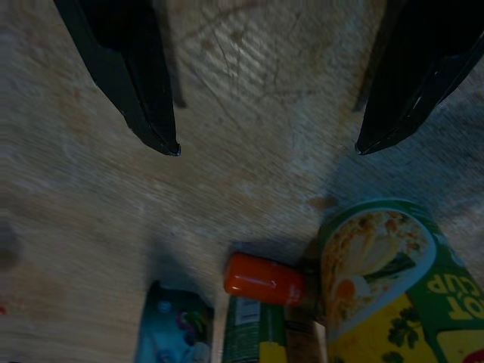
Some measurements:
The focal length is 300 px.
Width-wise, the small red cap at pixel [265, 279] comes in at 2.8 centimeters.
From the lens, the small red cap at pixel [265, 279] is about 20.2 centimeters away.
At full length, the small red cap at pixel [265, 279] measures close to 5.7 centimeters.
